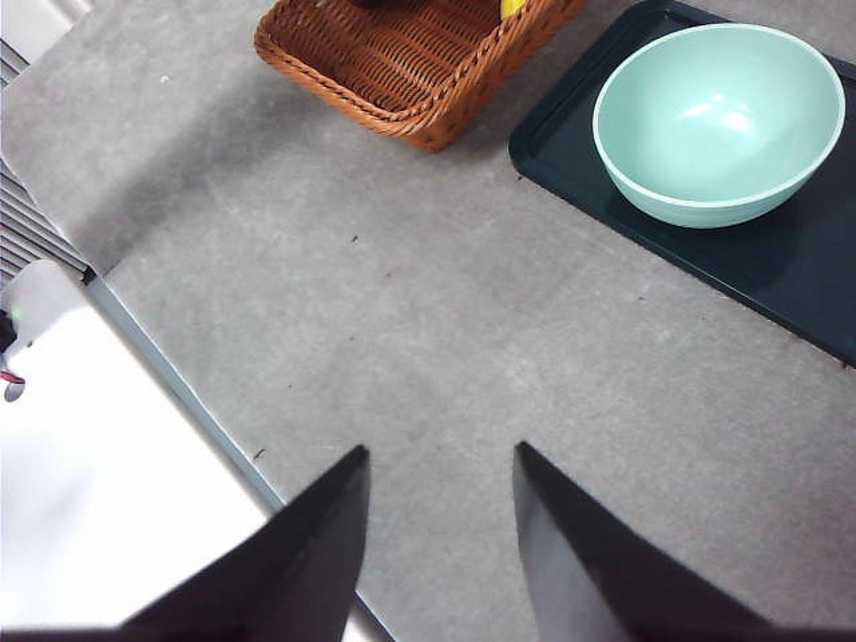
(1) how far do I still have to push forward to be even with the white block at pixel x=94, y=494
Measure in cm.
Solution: 22.8 centimeters
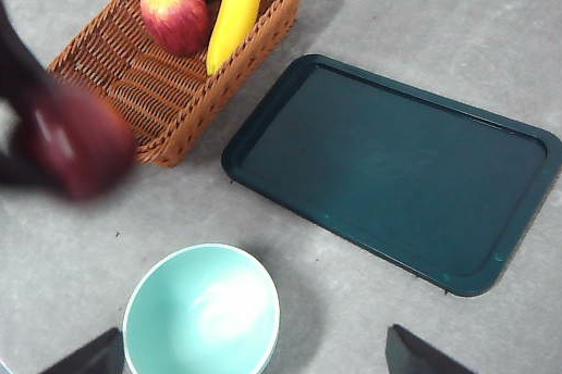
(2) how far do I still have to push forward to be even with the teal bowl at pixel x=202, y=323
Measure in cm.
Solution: 25.0 centimeters
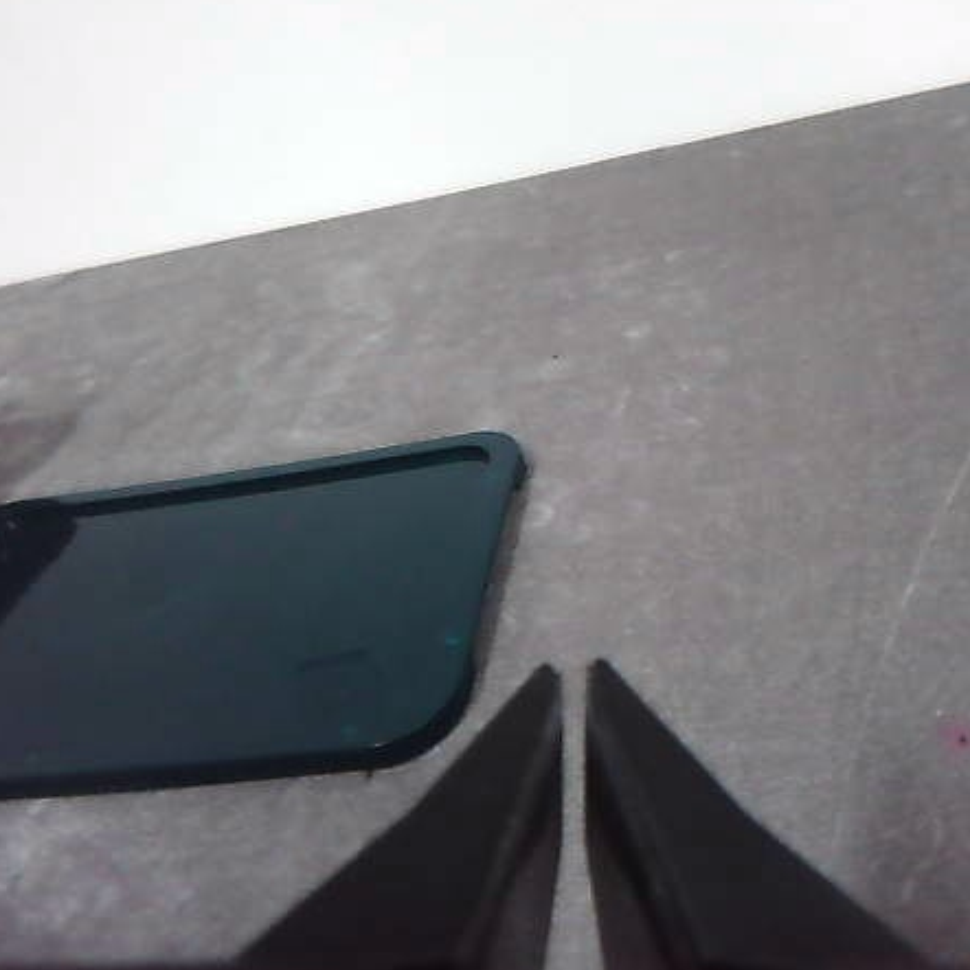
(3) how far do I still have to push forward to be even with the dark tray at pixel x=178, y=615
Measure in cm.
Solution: 21.2 centimeters
